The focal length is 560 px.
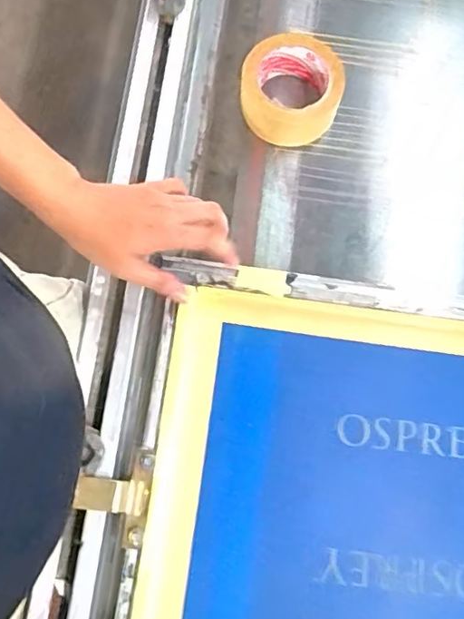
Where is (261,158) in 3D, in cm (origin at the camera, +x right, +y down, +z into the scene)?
(7.2, -36.7, 134.8)

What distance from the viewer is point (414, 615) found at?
1.632ft

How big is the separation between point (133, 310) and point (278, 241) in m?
0.170

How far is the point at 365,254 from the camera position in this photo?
1.923ft

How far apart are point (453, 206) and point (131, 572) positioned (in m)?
0.483

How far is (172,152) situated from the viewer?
0.602 m

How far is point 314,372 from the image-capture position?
21.91 inches

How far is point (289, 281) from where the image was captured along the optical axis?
55.0cm

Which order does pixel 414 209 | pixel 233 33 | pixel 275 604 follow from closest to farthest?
pixel 275 604 < pixel 414 209 < pixel 233 33

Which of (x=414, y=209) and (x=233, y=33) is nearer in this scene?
(x=414, y=209)

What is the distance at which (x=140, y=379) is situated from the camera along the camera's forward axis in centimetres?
53.6

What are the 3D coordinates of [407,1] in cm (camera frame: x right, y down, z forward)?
(20.9, -36.8, 65.5)

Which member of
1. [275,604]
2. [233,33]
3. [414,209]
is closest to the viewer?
[275,604]

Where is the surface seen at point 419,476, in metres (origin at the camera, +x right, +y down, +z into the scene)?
(0.176, 0.157, 0.529)

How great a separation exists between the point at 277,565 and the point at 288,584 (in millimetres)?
17

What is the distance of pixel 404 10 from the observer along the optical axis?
650 millimetres

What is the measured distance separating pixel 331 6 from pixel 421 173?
0.762 ft

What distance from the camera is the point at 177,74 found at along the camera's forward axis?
622mm

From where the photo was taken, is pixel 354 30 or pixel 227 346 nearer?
pixel 227 346

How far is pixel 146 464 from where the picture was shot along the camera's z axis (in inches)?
19.71

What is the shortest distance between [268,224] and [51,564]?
38.3cm

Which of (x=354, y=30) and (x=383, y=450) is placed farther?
(x=354, y=30)

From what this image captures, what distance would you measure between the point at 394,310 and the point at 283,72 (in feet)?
0.967
